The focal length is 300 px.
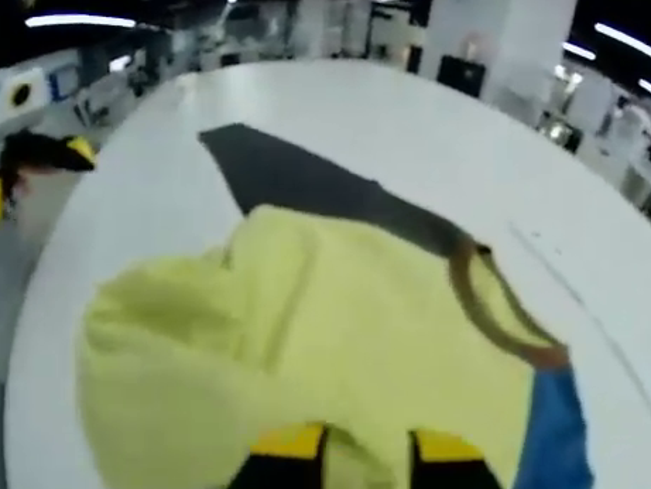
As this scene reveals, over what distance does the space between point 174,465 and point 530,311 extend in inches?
11.13

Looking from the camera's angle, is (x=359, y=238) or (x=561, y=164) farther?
(x=561, y=164)

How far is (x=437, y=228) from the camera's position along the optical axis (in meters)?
0.270

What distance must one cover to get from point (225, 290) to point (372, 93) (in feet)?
2.464

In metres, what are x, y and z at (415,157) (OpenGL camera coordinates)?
(0.129, 0.132, -0.411)

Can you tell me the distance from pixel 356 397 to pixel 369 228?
153 millimetres

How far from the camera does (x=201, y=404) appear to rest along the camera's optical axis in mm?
139

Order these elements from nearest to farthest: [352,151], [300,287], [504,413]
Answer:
1. [504,413]
2. [300,287]
3. [352,151]

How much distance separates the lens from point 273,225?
9.89 inches

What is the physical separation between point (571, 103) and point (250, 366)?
2484 mm

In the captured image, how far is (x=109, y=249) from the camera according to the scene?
0.822 ft

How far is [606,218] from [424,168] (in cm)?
38.2

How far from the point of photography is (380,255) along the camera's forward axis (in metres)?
0.233

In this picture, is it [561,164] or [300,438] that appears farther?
[561,164]

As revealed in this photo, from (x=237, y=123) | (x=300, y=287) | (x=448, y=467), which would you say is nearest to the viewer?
(x=448, y=467)

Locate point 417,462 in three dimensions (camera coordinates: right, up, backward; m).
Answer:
(0.029, -0.071, -0.075)

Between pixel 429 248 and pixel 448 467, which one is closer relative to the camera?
pixel 448 467

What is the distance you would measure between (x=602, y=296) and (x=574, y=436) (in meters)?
0.190

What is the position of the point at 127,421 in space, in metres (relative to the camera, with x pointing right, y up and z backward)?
(-0.127, -0.100, -0.128)

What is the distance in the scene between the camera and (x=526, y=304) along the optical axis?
8.28 inches

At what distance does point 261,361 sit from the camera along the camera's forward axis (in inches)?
6.29

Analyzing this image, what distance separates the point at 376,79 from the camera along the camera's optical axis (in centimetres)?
96.1

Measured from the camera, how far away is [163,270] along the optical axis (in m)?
0.160
